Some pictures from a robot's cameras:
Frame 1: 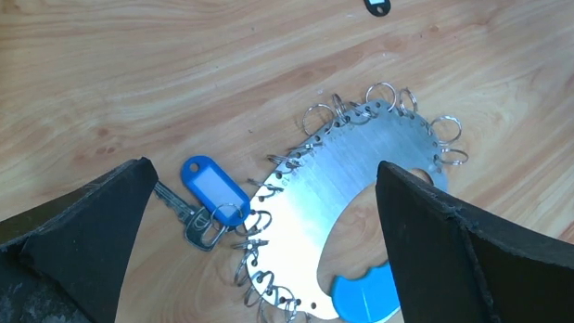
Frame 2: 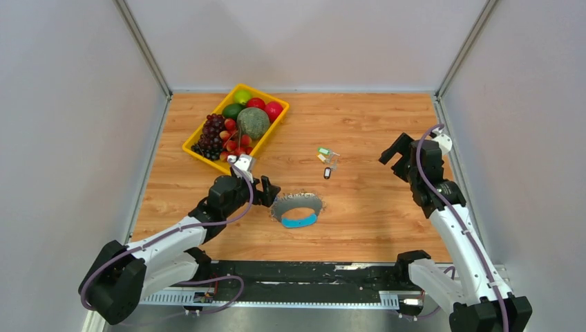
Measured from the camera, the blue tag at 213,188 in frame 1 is twenty-three centimetres away.
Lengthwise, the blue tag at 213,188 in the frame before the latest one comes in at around five centimetres.
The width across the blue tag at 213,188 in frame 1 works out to two centimetres.
